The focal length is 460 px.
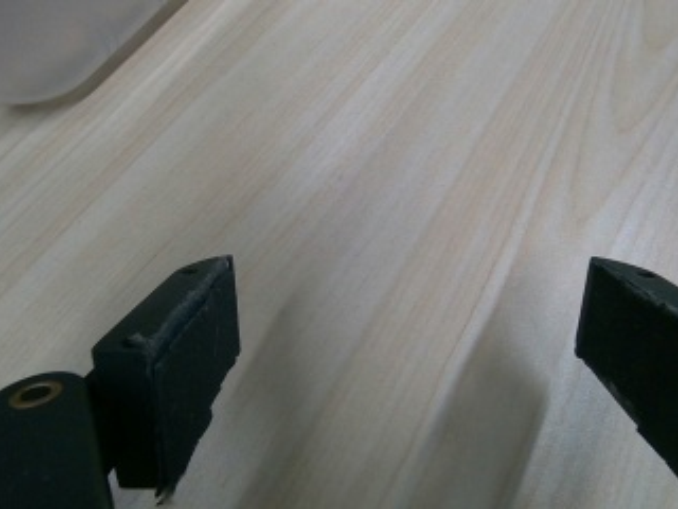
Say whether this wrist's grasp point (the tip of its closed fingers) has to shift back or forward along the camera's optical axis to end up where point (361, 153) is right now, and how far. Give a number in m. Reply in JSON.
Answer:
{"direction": "forward", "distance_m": 0.027}

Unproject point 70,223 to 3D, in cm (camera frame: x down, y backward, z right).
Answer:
(-0.8, -13.0, -7.3)

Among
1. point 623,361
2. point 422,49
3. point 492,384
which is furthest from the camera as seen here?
point 422,49

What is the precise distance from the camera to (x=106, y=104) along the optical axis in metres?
0.146

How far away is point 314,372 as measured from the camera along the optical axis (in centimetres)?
11.3

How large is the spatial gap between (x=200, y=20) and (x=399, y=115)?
0.078 metres

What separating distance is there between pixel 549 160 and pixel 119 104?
0.134 meters

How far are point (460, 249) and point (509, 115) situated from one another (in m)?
0.052

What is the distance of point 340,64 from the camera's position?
15.4 cm

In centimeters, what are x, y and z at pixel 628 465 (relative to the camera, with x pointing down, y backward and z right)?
(5.0, -10.3, 6.8)

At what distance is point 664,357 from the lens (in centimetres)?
6.9

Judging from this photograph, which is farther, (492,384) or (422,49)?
(422,49)

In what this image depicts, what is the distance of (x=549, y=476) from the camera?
10.2 centimetres

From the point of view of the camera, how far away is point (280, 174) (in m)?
0.136

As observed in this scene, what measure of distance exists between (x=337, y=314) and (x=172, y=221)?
5.3 cm

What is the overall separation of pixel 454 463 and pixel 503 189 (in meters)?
0.077

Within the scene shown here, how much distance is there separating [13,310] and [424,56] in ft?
0.467

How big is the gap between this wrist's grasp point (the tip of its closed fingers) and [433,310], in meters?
0.012

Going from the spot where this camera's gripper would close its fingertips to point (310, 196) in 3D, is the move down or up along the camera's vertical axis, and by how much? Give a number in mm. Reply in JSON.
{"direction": "up", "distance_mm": 24}

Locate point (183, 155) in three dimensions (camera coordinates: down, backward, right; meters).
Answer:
(-0.029, -0.139, -0.046)

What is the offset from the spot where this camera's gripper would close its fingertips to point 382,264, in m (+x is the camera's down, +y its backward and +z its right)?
(-0.005, -0.012, -0.005)

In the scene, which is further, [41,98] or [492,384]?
[41,98]

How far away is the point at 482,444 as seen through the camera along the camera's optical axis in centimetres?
10.6

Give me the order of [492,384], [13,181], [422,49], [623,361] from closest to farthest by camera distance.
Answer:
[623,361] < [492,384] < [13,181] < [422,49]

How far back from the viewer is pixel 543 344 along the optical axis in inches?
4.52

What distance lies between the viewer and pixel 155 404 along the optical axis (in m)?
0.064

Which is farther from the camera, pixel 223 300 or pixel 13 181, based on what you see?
pixel 13 181
